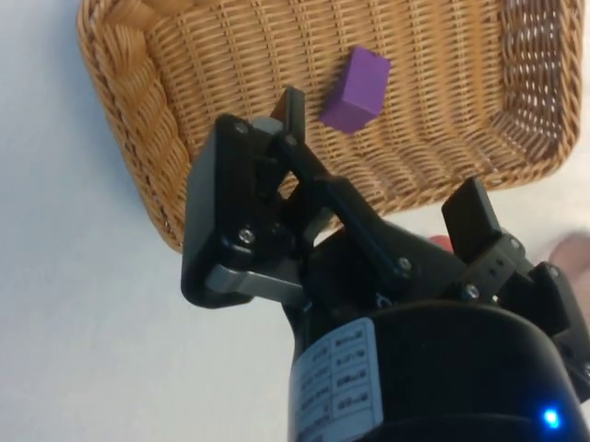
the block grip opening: 3.7cm.
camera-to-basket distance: 35.5cm.
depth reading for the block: 39.1cm.
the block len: 6.0cm.
